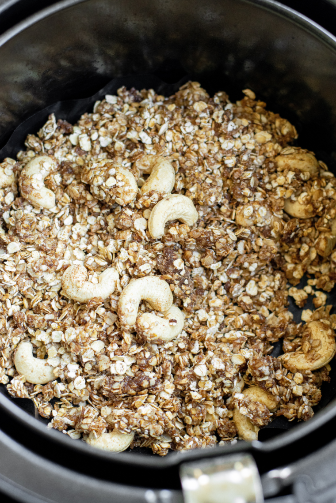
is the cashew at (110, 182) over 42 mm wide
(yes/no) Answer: No.
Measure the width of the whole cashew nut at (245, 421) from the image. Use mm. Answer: 17
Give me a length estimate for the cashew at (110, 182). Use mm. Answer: 27
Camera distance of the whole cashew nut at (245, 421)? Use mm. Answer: 251
